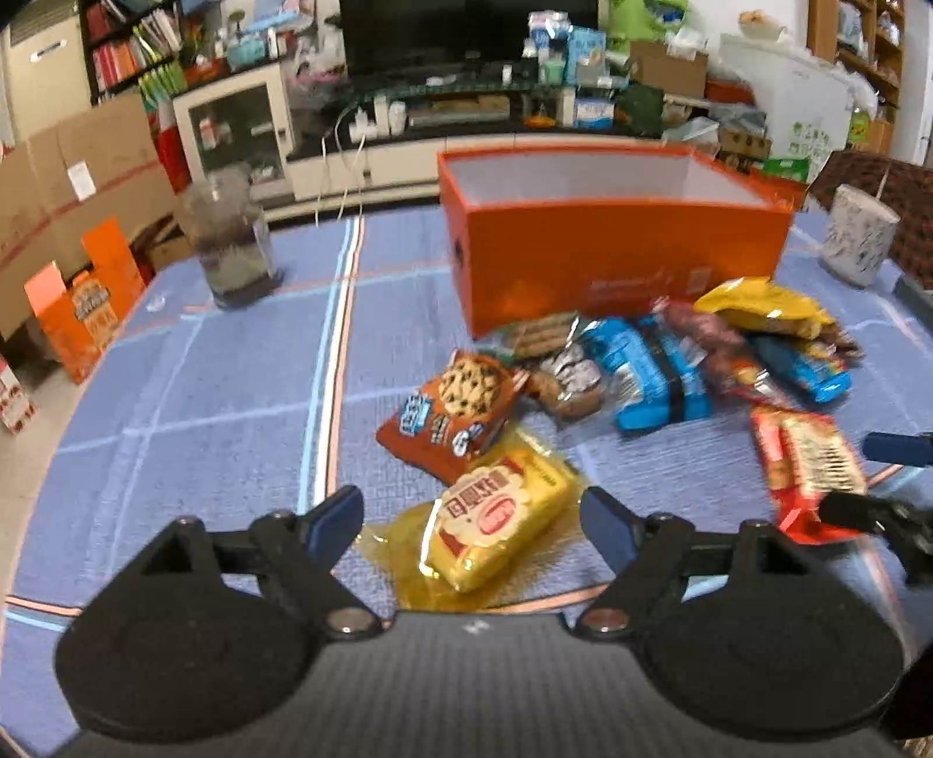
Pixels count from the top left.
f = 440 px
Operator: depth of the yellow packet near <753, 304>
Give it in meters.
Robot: about 0.254m
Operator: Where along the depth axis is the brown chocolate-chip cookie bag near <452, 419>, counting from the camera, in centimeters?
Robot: about 23.3cm
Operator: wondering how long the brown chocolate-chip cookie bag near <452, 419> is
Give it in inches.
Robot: about 3.1in
